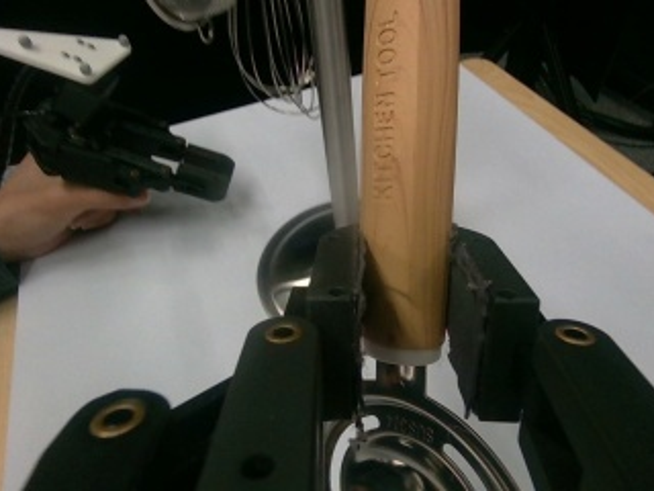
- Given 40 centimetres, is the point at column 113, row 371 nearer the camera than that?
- Yes
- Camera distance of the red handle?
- The camera can't see the red handle from here.
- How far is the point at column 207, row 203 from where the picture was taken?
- About 41.3 centimetres
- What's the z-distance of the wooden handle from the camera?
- About 9.2 centimetres
